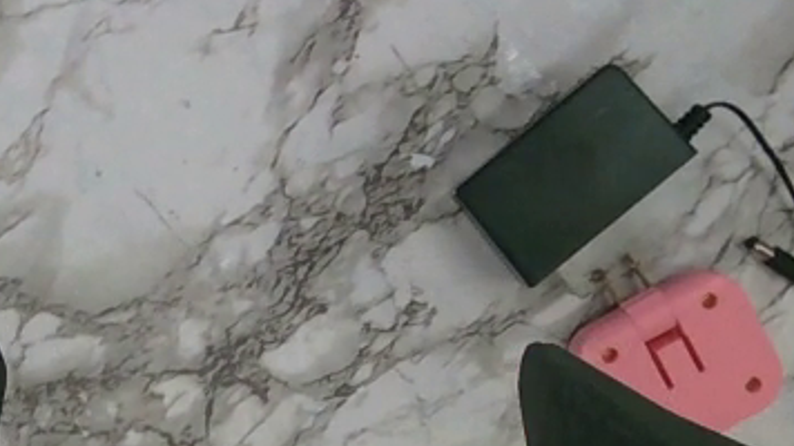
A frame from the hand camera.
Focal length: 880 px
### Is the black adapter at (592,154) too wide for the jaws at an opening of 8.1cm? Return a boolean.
False

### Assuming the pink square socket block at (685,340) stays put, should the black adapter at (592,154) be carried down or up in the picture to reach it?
Down.

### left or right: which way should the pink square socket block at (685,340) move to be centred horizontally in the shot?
Left.

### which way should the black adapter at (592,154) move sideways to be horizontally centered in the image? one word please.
Left.

